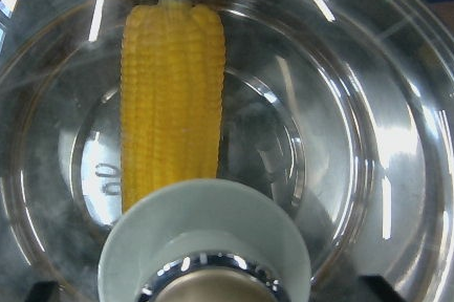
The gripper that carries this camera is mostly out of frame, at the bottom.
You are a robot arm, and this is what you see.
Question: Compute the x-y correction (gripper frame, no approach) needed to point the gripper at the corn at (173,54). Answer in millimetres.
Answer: left: 10, up: 78

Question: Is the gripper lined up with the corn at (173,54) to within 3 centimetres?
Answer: no

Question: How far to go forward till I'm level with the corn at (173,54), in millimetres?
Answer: 66

